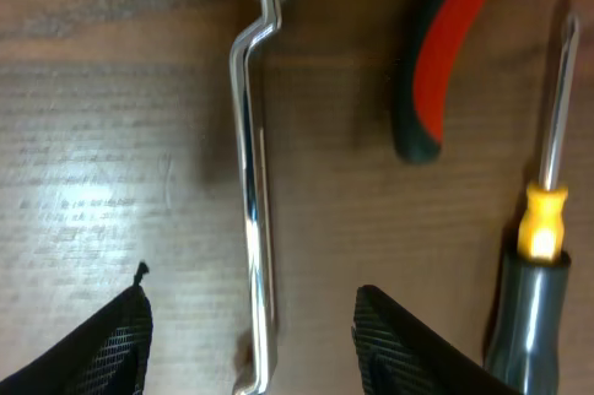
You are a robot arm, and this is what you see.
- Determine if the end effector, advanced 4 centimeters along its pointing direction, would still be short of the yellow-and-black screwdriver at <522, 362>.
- No
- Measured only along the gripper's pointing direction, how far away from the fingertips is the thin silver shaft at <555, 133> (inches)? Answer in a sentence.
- For the fingertips to be even with the thin silver shaft at <555, 133>, the arm must advance 1.8 inches.
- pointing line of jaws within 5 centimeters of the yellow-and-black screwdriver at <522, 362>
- No
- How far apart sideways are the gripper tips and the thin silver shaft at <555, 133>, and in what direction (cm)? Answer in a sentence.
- To be in line with the thin silver shaft at <555, 133>, the fingertips should slide 9.5 centimeters right.
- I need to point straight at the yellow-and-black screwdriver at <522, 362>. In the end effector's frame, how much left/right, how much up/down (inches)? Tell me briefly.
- Move 3.8 inches right and 1.9 inches down.
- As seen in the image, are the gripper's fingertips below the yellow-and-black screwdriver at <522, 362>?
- No.
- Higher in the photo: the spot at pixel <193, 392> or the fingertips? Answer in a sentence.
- The fingertips are higher in the photo.
